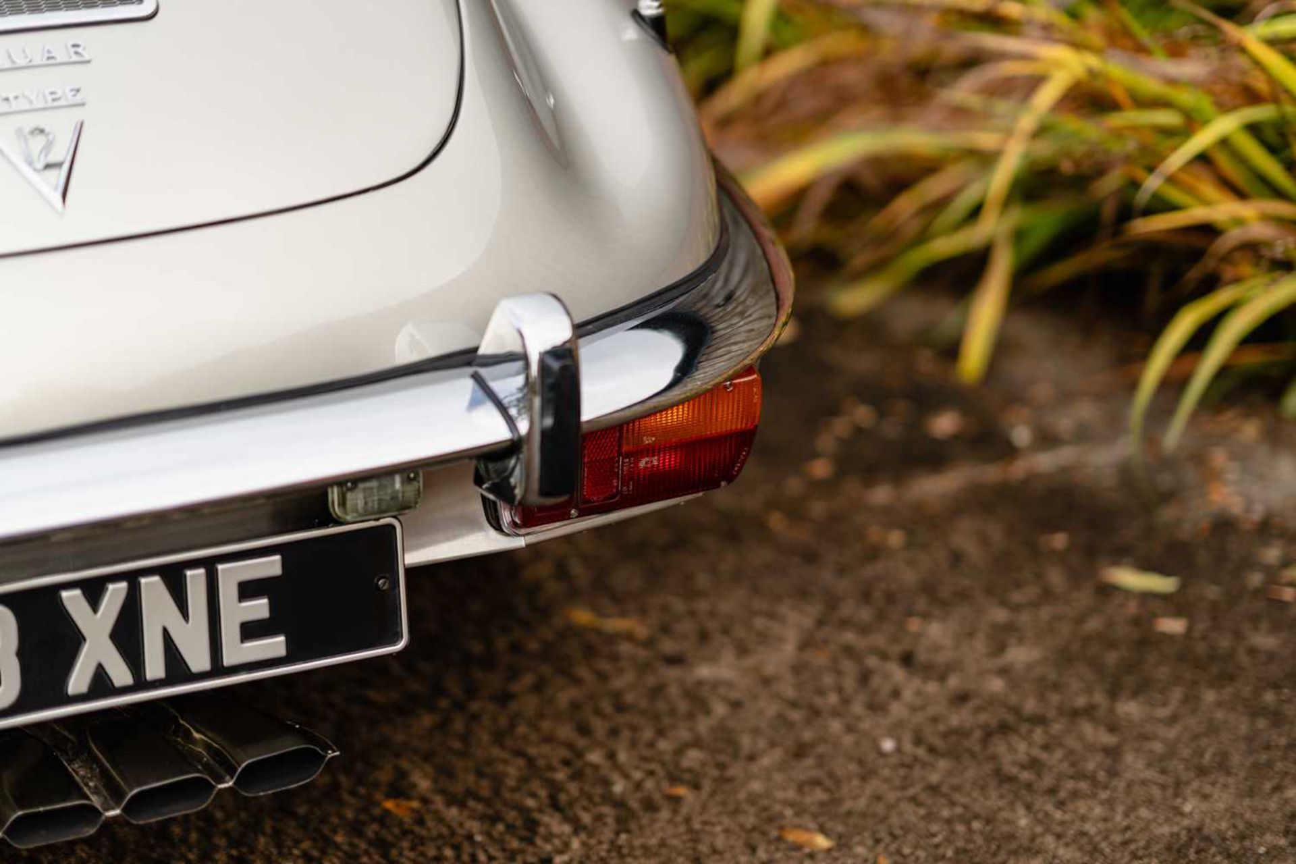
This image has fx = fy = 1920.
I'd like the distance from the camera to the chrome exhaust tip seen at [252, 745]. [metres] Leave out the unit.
1.474
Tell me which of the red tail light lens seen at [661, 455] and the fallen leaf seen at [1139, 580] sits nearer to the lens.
red tail light lens
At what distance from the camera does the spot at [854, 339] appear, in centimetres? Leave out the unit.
281.0
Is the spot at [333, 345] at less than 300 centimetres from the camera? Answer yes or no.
Yes.
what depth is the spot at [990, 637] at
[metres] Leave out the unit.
2.014
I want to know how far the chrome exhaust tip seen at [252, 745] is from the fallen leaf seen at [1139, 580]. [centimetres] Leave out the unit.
105.4
